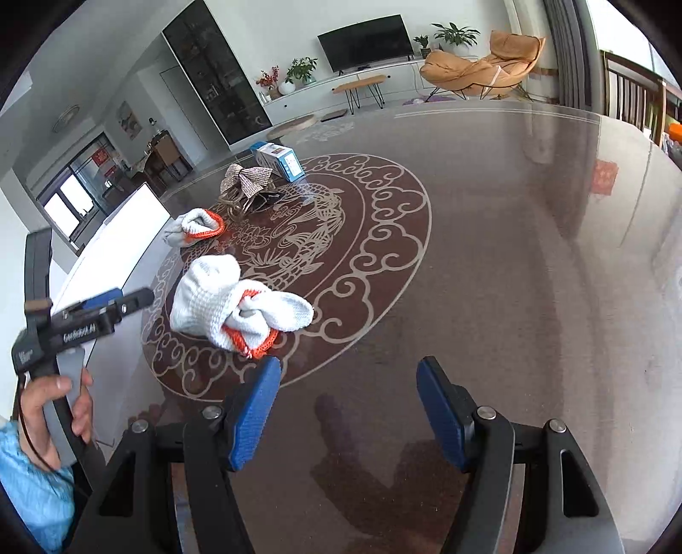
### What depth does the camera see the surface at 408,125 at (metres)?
0.316 m.

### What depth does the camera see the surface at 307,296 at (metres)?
0.182 m.

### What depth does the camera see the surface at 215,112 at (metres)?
2.581 m.

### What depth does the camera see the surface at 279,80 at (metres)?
2.213 m.

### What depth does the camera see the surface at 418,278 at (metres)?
0.160 m.

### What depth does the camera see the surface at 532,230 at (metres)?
0.149 m.

